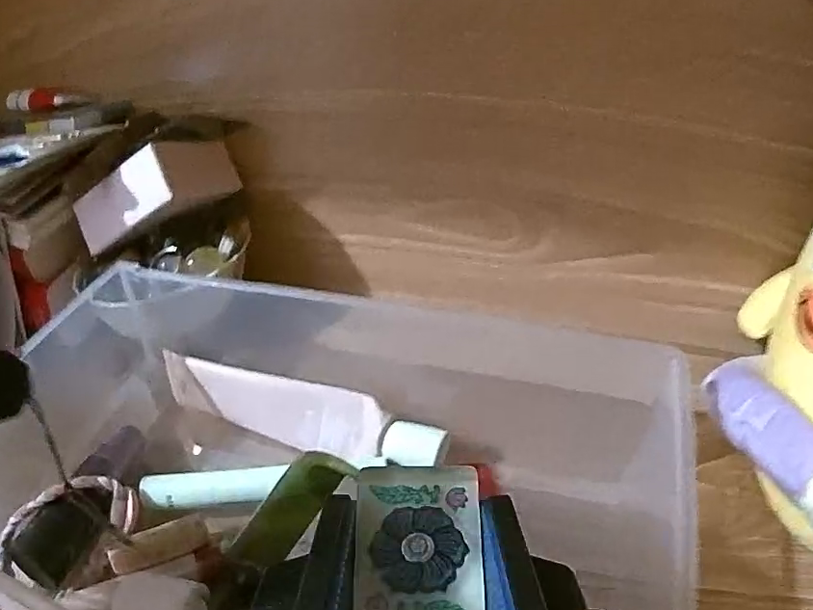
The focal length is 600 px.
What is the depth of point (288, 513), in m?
0.193
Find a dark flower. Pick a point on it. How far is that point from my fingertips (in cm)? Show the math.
Where the fingertips would meet: pixel (416, 533), depth ≈ 12.9 cm
Dark flower: pixel (419, 548), depth ≈ 11.2 cm
Ahead = object depth - fingertip depth = 11.2 - 12.9 = -1.7 cm
Right of the fingertips ≈ 0.1 cm
Down from the fingertips ≈ -0.2 cm
Distance = √(ahead² + right² + down²) = √((-1.7)² + 0.1² + (-0.2)²) = 1.7 cm
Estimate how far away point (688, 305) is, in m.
0.302
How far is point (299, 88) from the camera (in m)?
0.295
